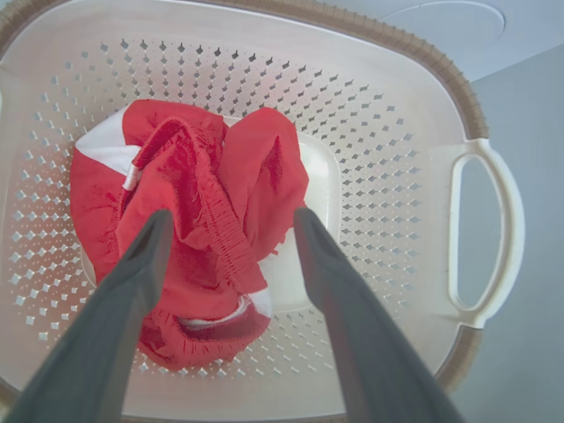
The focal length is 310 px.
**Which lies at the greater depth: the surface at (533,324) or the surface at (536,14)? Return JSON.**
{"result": "surface at (533,324)"}

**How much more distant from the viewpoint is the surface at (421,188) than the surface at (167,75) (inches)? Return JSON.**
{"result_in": 1.5}

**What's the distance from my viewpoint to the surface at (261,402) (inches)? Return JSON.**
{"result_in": 7.9}

